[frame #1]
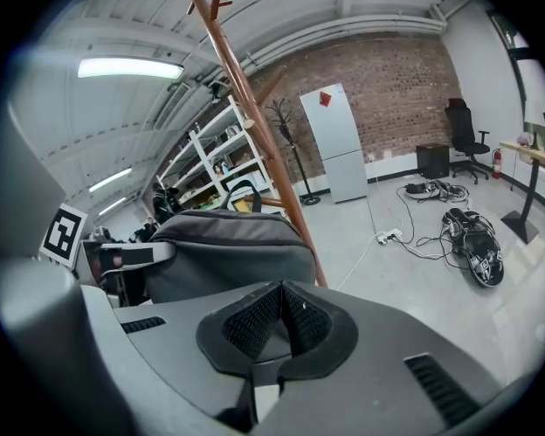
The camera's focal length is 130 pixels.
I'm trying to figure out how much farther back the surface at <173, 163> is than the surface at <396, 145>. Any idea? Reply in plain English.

How much farther the surface at <173, 163> is than the surface at <396, 145> from the camera: 0.91 metres.

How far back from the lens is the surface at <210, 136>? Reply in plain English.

The camera depth at the surface at <210, 136> is 2.10 metres.

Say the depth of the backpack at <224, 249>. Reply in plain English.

The estimated depth of the backpack at <224, 249> from the camera is 0.18 metres.

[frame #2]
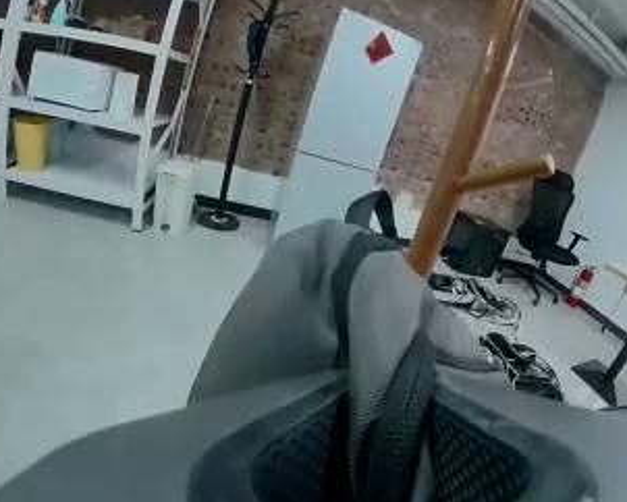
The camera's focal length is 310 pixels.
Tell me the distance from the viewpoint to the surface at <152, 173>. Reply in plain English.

The distance between the camera and the surface at <152, 173> comes out to 1.85 metres.

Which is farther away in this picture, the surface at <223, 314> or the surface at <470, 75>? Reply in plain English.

Of the surface at <223, 314> and the surface at <470, 75>, the one farther from the camera is the surface at <470, 75>.

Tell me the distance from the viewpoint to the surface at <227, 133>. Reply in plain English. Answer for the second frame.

The estimated depth of the surface at <227, 133> from the camera is 2.12 metres.

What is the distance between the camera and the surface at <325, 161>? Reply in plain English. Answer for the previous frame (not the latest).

Relative to the camera, the surface at <325, 161> sits at a depth of 1.49 metres.

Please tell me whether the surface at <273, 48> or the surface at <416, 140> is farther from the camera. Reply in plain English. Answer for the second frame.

Between the surface at <273, 48> and the surface at <416, 140>, the greater distance from the camera belongs to the surface at <416, 140>.

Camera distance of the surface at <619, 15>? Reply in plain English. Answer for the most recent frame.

The distance from the camera to the surface at <619, 15> is 1.50 metres.

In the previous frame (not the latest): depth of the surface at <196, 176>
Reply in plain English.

The distance between the camera and the surface at <196, 176> comes out to 3.01 metres.

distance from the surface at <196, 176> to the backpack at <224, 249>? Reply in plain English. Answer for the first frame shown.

Between the surface at <196, 176> and the backpack at <224, 249>, the distance is 3.54 metres.

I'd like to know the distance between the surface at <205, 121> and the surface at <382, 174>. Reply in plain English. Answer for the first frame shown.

The surface at <205, 121> and the surface at <382, 174> are 3.47 metres apart.

